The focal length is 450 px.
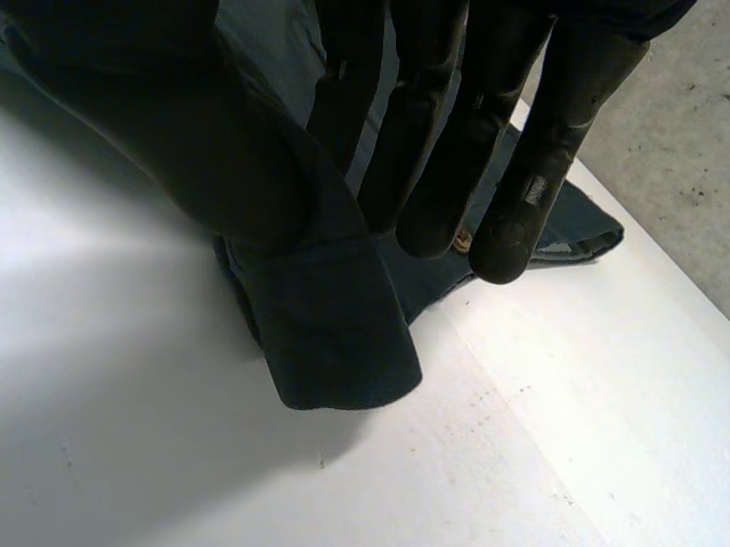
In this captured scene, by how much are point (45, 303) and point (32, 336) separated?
11mm

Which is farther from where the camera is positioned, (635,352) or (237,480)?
(635,352)

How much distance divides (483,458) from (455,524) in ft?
0.104

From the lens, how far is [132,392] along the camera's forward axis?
122 millimetres

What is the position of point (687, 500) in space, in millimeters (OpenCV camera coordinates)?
(174, 123, 237)

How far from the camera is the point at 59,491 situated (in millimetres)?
102

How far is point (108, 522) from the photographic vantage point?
103 mm

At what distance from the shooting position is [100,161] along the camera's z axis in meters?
0.166

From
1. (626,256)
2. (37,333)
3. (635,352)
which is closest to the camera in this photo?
(37,333)

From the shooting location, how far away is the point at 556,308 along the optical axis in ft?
0.934

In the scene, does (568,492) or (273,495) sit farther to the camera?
(568,492)

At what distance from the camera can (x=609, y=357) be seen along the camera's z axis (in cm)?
28.7

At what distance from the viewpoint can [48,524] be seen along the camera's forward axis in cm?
9.8

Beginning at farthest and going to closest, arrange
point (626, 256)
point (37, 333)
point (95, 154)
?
point (626, 256), point (95, 154), point (37, 333)

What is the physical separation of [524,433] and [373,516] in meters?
0.090

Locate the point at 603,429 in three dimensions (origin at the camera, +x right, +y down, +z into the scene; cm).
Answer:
(12.7, 8.3, 23.2)

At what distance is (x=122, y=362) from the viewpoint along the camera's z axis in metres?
0.125

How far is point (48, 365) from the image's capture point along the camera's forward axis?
0.115 m

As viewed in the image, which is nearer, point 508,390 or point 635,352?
point 508,390

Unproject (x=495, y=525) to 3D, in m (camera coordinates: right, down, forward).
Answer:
(0.047, 0.089, 0.155)

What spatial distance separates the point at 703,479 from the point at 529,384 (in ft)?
0.471

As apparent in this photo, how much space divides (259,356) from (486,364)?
0.109 meters
